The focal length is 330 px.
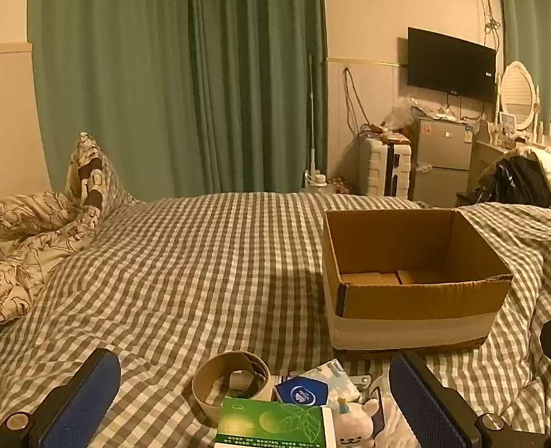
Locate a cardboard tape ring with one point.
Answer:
[231,382]

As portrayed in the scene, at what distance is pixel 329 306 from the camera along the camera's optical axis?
36.4cm

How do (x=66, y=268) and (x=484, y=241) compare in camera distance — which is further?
(x=66, y=268)

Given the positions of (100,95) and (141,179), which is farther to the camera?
(141,179)

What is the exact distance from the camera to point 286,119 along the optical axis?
221.8 centimetres

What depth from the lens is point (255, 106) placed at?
214.8 cm

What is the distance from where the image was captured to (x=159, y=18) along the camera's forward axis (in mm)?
1421

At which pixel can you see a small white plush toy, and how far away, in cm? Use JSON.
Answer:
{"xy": [356, 427], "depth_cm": 22.6}

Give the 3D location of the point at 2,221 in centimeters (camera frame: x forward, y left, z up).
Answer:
(48.2, 53.5, 2.3)

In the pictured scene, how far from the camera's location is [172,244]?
0.58 metres

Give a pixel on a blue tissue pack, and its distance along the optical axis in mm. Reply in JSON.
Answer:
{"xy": [303, 392], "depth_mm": 277}

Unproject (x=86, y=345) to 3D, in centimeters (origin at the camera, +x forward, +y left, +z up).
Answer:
(29.5, 20.5, -12.8)

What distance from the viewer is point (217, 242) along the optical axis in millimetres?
584

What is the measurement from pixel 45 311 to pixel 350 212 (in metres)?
0.47

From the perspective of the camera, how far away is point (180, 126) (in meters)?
1.83

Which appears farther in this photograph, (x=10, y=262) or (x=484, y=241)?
(x=10, y=262)

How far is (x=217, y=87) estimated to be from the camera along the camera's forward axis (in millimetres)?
2111

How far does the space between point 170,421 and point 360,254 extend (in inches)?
13.64

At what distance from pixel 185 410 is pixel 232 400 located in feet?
0.25

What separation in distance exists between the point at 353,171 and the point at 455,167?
2.366 feet
